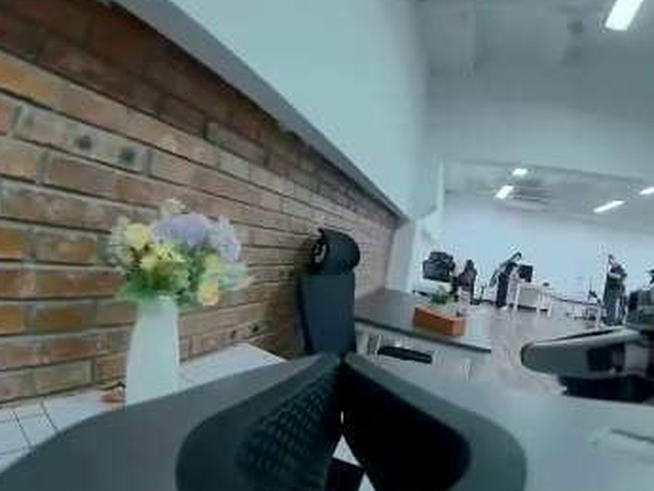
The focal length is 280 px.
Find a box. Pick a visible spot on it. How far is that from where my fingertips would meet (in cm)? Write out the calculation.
Where the fingertips would meet: pixel (357, 344), depth ≈ 11.0 cm
Box: pixel (429, 317), depth ≈ 139.8 cm
Forward = object depth - fingertip depth = 139.8 - 11.0 = 128.8 cm
Right of the fingertips ≈ 46.9 cm
Down from the fingertips ≈ 48.9 cm
Straight-line distance = sqrt(forward^2 + right^2 + down^2) = sqrt(128.8^2 + 46.9^2 + 48.9^2) = 145.5 cm
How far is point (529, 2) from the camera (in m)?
1.628
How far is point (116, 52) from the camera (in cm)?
38.4
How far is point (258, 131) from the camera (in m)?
0.777
